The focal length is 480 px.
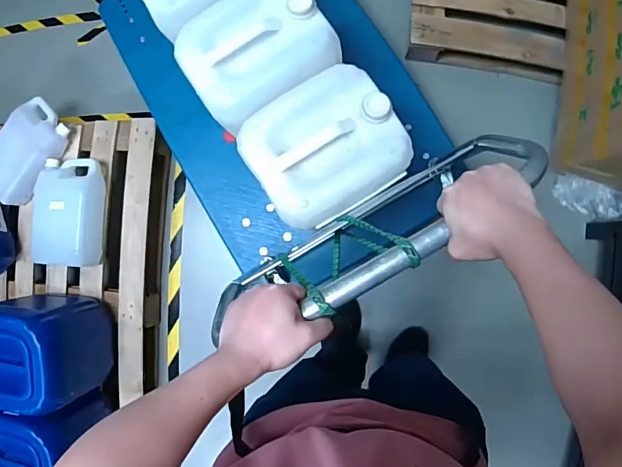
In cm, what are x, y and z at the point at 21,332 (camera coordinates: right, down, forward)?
(-67.8, 21.6, 96.5)

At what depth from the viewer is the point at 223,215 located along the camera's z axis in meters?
1.262

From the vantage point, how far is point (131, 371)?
129.4 cm

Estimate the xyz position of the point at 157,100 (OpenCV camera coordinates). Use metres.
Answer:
(-0.434, -0.386, 1.297)

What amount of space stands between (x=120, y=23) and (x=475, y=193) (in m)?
1.290

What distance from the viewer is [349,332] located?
1286mm

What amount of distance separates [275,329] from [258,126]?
1.516ft

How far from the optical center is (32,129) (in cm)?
122.6

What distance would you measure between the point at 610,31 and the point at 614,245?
0.588 meters

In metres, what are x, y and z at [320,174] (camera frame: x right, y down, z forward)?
(0.017, -0.101, 0.832)

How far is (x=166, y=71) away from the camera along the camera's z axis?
50.20 inches

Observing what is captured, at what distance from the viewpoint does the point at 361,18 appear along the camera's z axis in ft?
4.078

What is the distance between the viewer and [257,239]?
1.245 meters

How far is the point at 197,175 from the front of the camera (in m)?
1.270

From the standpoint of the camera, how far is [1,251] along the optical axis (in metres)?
1.272
